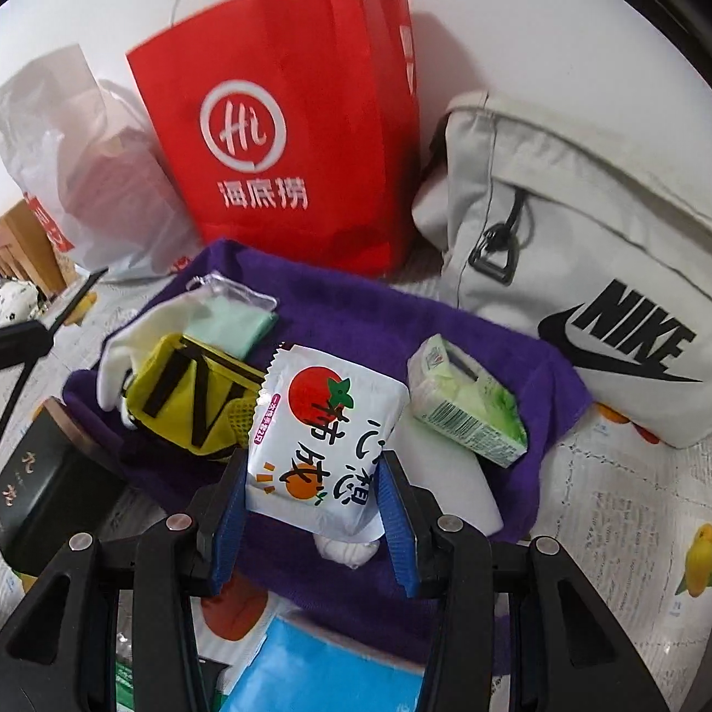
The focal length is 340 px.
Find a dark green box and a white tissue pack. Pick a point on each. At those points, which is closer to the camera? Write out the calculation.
Dark green box: at (33, 482), depth ≈ 15.9 cm
White tissue pack: at (324, 438), depth ≈ 10.9 cm
Compare the depths: 10.9 < 15.9
Answer: white tissue pack
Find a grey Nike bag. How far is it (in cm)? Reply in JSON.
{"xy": [581, 247], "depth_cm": 14.2}
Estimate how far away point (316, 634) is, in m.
0.107
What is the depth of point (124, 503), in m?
0.210
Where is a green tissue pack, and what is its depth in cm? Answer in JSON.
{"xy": [461, 395], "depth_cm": 15.0}
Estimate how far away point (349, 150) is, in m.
0.203
